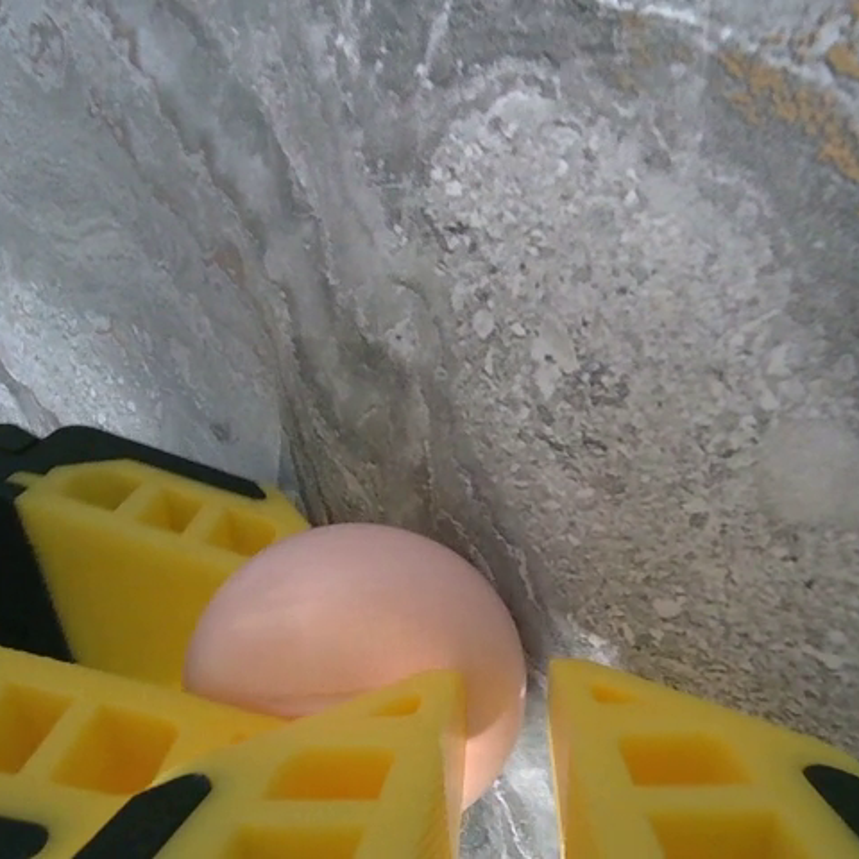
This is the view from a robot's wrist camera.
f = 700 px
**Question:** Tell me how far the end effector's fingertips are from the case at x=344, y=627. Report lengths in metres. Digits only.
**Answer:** 0.023

